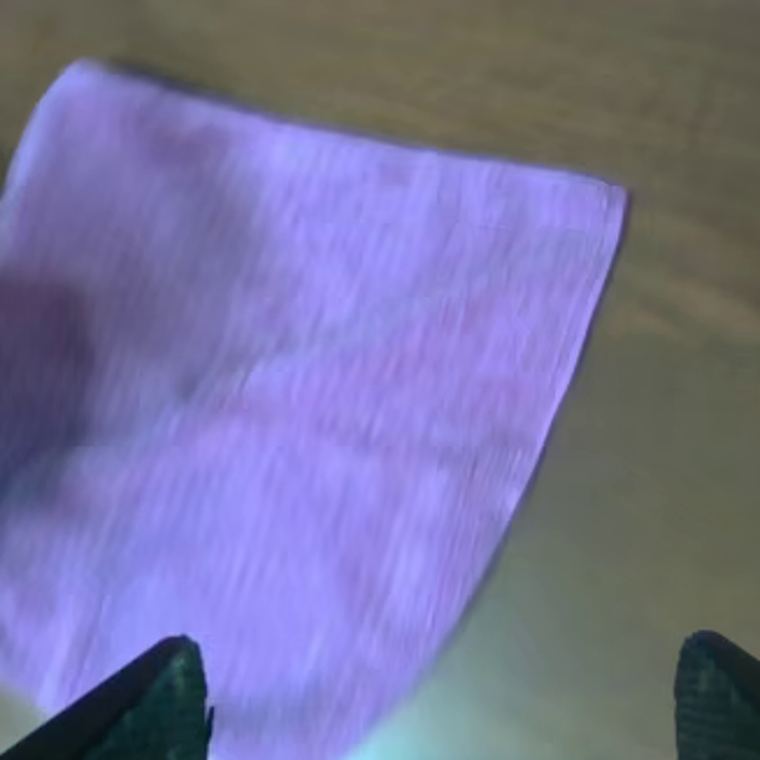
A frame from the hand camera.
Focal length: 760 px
does the cloth at pixel x=247, y=375 fall within 210 mm of gripper tips Answer: No
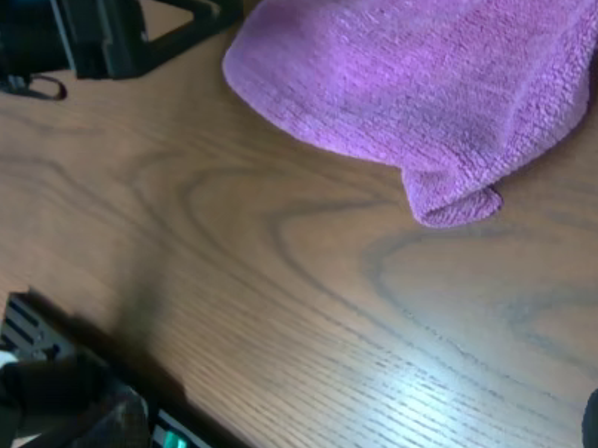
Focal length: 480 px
does the cloth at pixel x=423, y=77 fall within 600 mm of gripper tips Answer: Yes
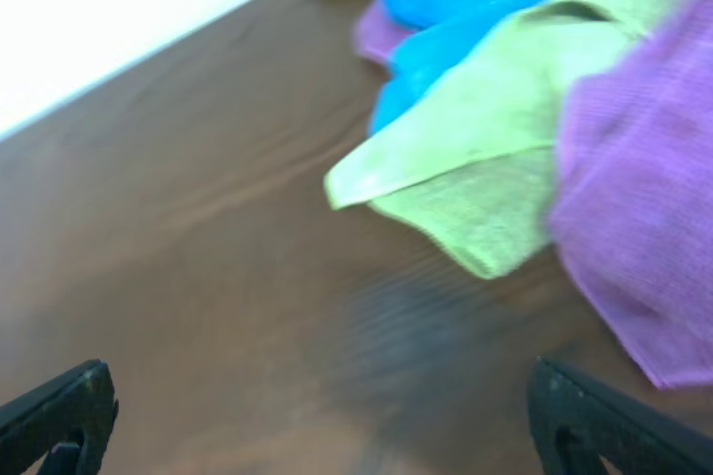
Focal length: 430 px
does the cloth at pixel x=645, y=218 fall within 400 mm of gripper tips Answer: Yes
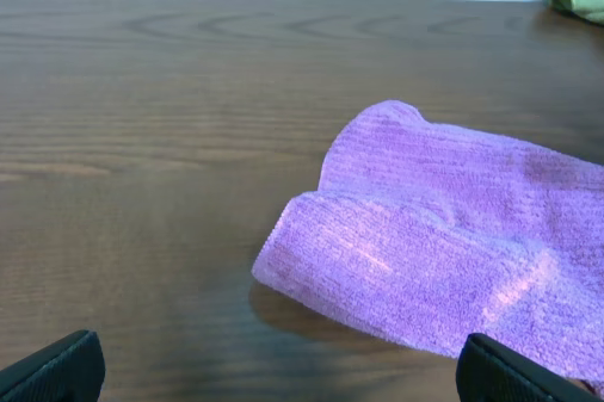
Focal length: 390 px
does the cloth at pixel x=487, y=236 fall within 300 mm of gripper tips Answer: Yes
